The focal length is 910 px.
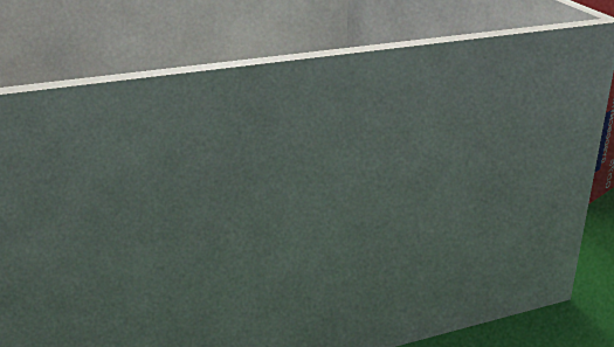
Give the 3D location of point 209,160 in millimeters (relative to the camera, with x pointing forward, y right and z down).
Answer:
(397, -42, -6)

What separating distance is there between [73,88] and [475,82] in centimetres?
19.1

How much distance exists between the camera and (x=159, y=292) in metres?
0.414

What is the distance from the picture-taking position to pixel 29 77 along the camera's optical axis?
648mm

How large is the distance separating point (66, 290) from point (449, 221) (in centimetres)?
19.5

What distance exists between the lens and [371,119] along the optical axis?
16.67 inches

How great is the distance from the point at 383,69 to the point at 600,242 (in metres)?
0.263

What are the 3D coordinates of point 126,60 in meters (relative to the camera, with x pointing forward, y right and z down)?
(0.672, -0.131, -0.082)

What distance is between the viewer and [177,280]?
1.362ft

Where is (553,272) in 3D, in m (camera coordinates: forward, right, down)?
(0.521, 0.143, 0.058)

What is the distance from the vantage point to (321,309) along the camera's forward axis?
45.8cm

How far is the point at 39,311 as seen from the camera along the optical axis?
392 mm

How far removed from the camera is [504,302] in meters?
0.514

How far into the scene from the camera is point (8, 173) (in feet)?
1.188

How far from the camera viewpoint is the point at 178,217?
0.402m

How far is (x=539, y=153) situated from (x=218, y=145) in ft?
0.593
